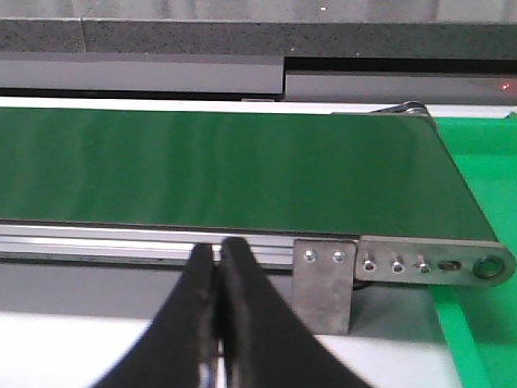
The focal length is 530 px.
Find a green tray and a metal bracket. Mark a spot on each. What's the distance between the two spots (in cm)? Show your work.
Green tray: pixel (506, 340), depth ≈ 30.9 cm
Metal bracket: pixel (323, 262), depth ≈ 29.6 cm
Offset in the image plane ≈ 11.7 cm
Depth offset = 30.9 - 29.6 = 1.3 cm
Distance = √(offset in the image plane² + depth offset²) = √(11.7² + 1.3²) = 11.8 cm
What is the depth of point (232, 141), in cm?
38.5
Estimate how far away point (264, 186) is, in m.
0.334
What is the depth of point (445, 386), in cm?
28.9
